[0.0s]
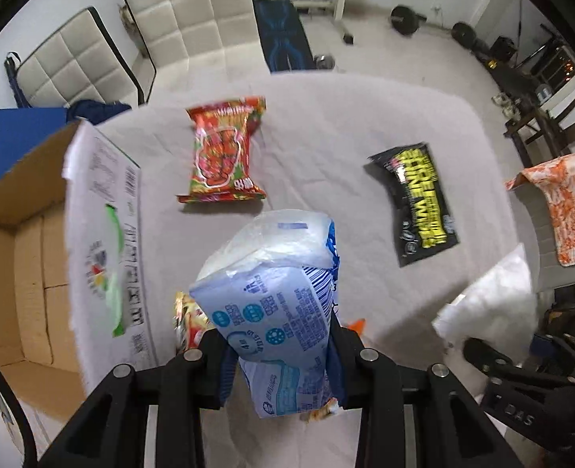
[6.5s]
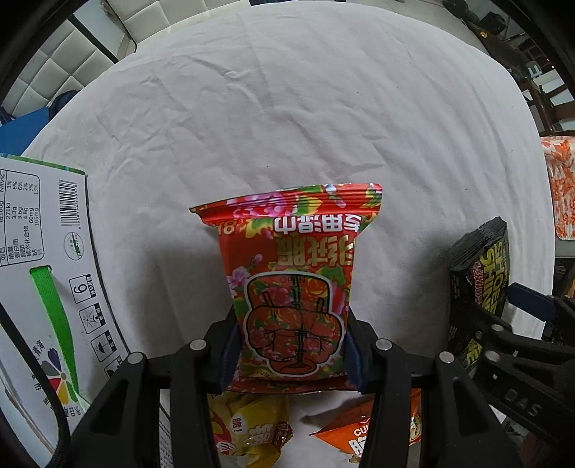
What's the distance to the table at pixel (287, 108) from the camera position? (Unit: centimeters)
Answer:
12.4
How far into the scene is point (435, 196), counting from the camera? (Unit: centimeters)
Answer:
13.3
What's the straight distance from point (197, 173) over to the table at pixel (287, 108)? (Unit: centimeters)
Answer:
7.3
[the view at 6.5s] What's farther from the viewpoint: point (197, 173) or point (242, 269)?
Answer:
point (197, 173)
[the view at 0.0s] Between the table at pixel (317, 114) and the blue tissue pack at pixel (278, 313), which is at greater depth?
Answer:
table
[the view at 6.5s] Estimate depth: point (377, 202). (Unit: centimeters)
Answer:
7.9
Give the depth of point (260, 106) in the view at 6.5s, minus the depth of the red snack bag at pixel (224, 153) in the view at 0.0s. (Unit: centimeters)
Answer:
-17.8
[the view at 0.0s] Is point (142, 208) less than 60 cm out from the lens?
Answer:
Yes
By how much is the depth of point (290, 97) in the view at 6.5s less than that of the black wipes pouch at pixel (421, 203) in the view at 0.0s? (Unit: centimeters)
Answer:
17.6
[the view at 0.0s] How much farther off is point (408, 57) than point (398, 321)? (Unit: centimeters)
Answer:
94.7
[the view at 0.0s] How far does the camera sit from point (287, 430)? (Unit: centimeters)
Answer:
24.4
